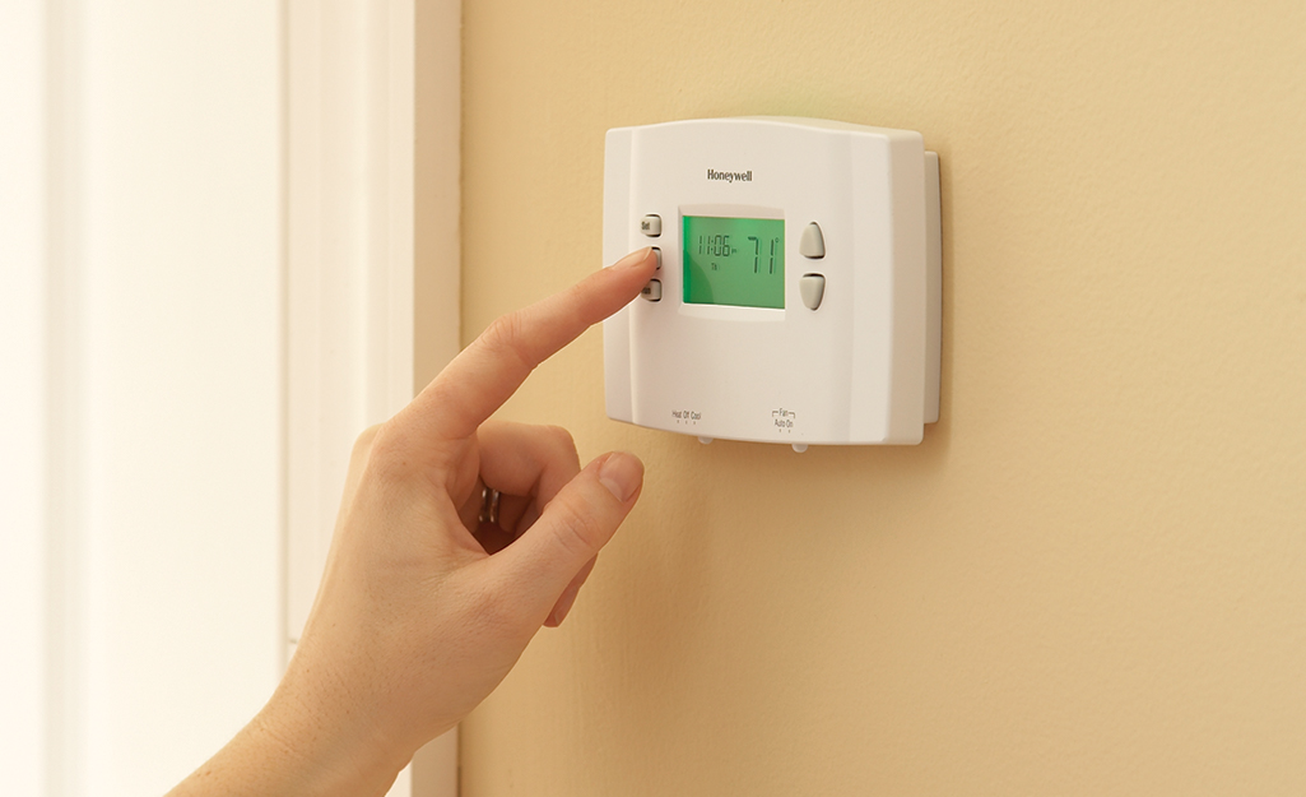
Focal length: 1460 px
Q: does the green lcd display sit further than 0.8 metres away from the lens
True or false?
A: False
Q: How do the spot at pixel (294, 568) and the thermostat front cover compare, which is closer to the camera?
A: It's the thermostat front cover.
Q: From where this photo was taken, how far away is the spot at pixel (325, 365)?
A: Roughly 0.61 metres from the viewpoint.
Q: The spot at pixel (1030, 114) is how far from the camera?
A: 0.41 metres.
